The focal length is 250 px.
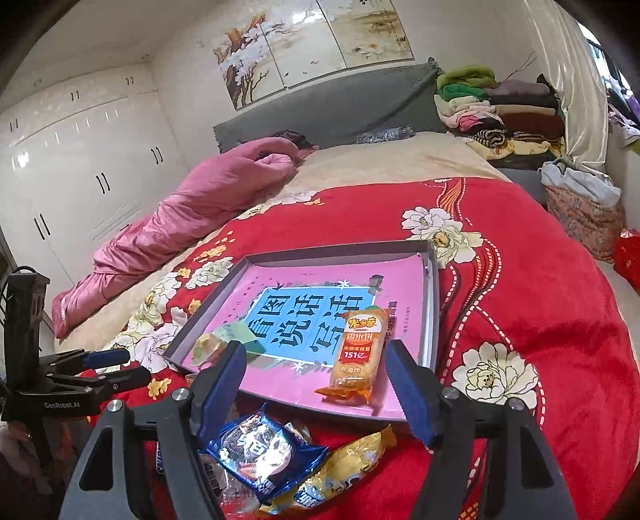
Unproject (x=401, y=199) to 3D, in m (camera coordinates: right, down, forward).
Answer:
(0.183, -0.174, 0.491)

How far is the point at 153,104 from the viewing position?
191.4 cm

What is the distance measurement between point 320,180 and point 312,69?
5.593 feet

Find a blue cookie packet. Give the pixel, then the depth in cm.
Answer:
(260, 450), 13.2 cm

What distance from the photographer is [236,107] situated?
1.987 m

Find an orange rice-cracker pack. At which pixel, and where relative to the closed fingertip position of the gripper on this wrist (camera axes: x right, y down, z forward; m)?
(357,354), offset (0.032, 0.025, 0.066)

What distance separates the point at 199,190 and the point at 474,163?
936 millimetres

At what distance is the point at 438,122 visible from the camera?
4.714 feet

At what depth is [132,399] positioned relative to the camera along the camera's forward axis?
24.3 cm

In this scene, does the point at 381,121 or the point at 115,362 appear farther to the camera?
the point at 381,121

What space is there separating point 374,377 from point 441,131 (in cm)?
199.6

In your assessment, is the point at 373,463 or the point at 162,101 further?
the point at 162,101

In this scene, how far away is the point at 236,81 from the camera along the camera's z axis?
1802mm

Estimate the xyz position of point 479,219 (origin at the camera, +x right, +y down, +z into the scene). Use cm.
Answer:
(27.2, -10.1, 33.9)

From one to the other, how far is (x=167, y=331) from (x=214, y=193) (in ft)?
1.863

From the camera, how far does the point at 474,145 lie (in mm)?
1063

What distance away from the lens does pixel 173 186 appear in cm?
235.8

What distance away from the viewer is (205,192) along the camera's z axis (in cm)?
75.2

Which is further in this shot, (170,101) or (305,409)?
(170,101)
